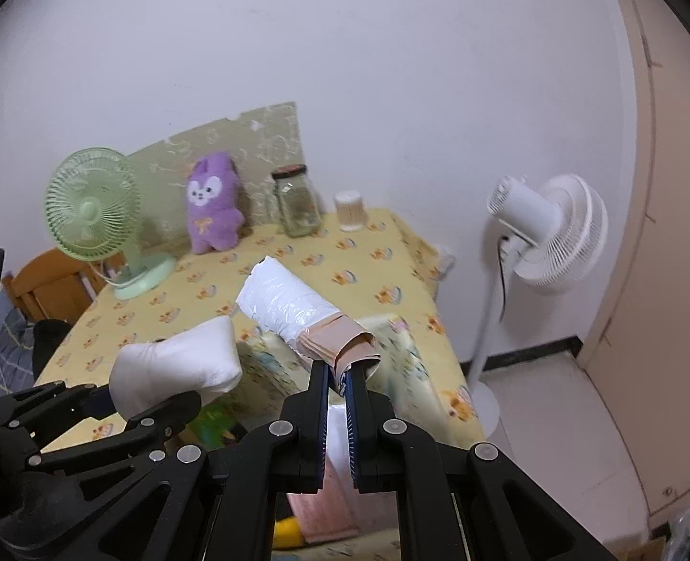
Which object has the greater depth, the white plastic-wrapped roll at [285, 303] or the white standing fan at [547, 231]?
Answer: white standing fan
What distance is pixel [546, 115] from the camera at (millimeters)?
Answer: 541
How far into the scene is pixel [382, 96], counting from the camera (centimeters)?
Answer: 54.5
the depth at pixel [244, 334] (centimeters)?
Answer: 35.9
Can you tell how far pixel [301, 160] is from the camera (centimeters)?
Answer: 61.6
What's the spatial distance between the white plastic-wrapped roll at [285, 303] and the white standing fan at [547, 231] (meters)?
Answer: 0.591
